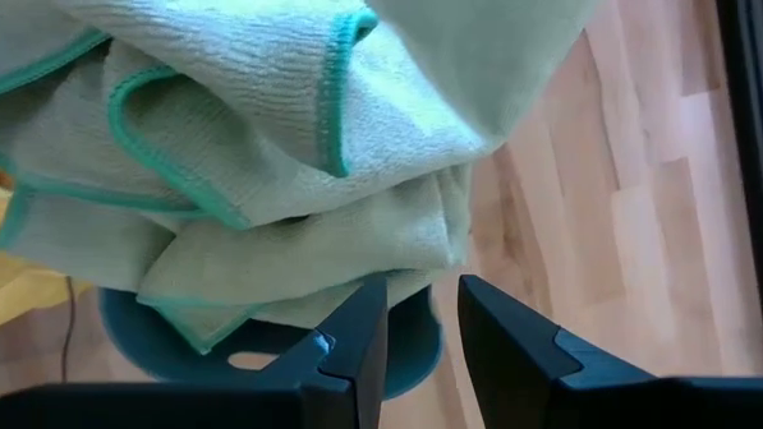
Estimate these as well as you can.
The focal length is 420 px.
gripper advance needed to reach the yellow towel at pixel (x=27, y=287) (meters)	0.119
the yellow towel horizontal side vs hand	left
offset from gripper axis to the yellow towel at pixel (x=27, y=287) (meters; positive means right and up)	-0.226, -0.062
